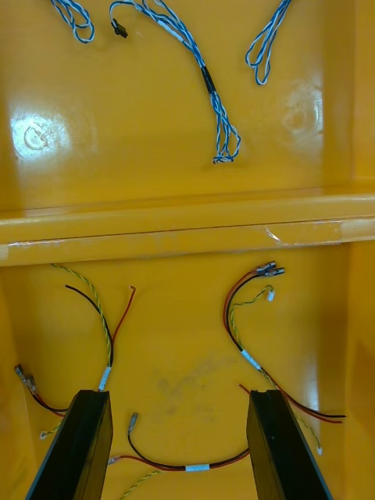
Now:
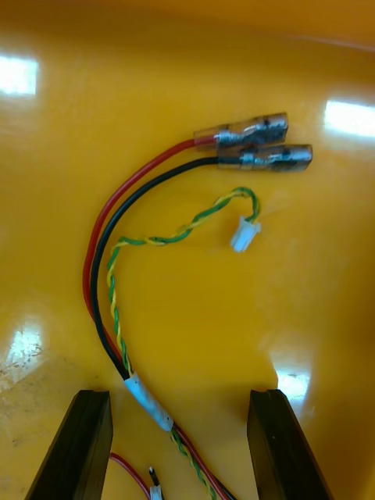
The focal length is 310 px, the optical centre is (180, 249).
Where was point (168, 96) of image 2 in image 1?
[241, 263]
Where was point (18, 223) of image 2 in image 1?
[202, 306]
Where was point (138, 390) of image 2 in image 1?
[246, 354]
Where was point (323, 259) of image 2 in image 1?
[298, 298]
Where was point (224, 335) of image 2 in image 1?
[272, 329]
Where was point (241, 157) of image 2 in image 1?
[265, 275]
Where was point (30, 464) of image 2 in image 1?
[210, 394]
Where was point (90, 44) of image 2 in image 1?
[218, 255]
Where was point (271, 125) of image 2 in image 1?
[271, 266]
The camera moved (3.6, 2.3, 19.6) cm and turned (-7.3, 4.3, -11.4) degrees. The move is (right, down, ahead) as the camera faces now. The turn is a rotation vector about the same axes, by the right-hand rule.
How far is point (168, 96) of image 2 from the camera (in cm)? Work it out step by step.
Same point in image 1: (241, 263)
Lens distortion: small
With the camera's turn undone = (241, 263) rotated by (7.3, -4.3, 11.4) degrees = (217, 233)
Parallax in y = 233 − 96 = 137 px
Pixels from centre = 233 − 249 = -16 px
Depth = (focal length × move down − pixels from centre × move ahead) / parallax = (310 × 2.3 − (-16) × 19.6) / 137 = (713 − (-313.6)) / 137 = 1026.6 / 137 = 7.5 cm
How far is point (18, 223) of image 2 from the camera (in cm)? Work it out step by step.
Same point in image 1: (202, 306)
Lens distortion: small
With the camera's turn undone = (202, 306) rotated by (7.3, -4.3, 11.4) degrees = (171, 267)
Parallax in x = 171 − 18 = 153 px
Pixels from centre = 171 − 180 = -9 px
Depth = (focal length × move right − pixels from centre × move ahead) / parallax = (310 × 3.6 − (-9) × 19.6) / 153 = (1116 − (-176.4)) / 153 = 1292.4 / 153 = 8.4 cm
